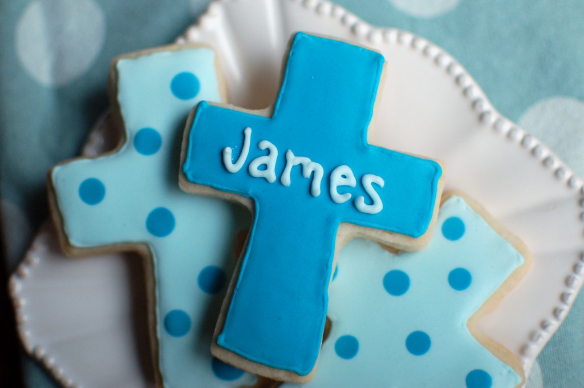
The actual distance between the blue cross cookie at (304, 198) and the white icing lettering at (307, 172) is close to 0.8 cm.
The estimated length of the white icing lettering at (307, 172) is 4.8 cm.
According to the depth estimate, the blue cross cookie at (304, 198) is 22.5 cm from the camera.
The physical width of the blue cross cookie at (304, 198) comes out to 7.5 cm.
